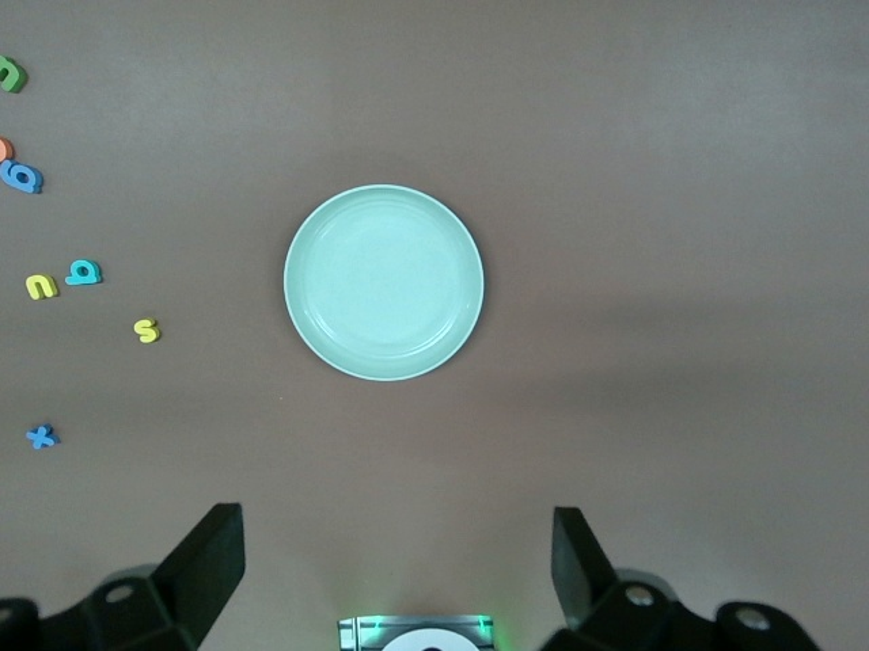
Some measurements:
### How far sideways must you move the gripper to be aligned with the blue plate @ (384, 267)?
left 4.0 centimeters

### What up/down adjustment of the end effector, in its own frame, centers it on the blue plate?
up 7.7 centimeters

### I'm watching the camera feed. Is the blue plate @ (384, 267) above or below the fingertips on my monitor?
above

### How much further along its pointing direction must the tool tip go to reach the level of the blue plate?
around 38.6 centimeters

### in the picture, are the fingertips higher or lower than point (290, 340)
lower

